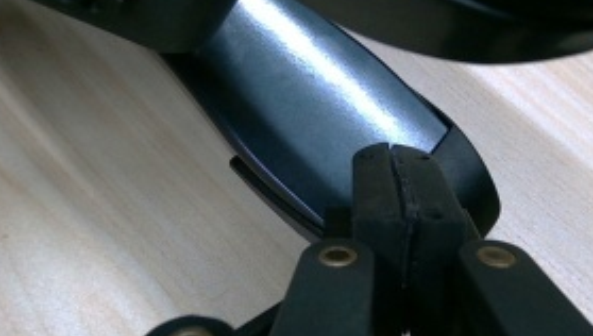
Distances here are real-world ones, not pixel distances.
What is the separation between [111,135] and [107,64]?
0.024m

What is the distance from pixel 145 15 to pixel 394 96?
66 millimetres

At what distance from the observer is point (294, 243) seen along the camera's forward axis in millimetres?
124

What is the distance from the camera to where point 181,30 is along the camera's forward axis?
0.286 feet

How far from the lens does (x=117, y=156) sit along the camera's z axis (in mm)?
135

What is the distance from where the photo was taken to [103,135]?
0.451ft

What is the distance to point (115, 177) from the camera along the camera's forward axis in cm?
13.3

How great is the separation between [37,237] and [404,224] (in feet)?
0.343

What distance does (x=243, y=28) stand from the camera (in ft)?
0.430

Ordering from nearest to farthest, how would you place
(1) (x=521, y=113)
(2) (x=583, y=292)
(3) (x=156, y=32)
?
(3) (x=156, y=32)
(2) (x=583, y=292)
(1) (x=521, y=113)

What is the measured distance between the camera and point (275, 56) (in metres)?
0.128

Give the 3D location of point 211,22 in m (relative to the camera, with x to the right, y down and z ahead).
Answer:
(-0.015, -0.027, 0.087)

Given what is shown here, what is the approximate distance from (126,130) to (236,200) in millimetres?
39

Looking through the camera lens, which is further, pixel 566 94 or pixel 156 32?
pixel 566 94

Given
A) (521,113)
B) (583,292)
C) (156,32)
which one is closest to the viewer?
(156,32)

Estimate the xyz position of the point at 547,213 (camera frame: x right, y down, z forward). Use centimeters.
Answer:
(7.2, 1.3, 12.5)

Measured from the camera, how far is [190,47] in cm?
9.2

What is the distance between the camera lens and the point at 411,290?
0.066m

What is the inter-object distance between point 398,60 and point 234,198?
0.220 ft

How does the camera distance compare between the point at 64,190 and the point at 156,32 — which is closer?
the point at 156,32

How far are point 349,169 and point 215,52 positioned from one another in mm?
50

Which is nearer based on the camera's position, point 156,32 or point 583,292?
point 156,32

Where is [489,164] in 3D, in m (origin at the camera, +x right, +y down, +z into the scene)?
(0.057, -0.001, 0.131)
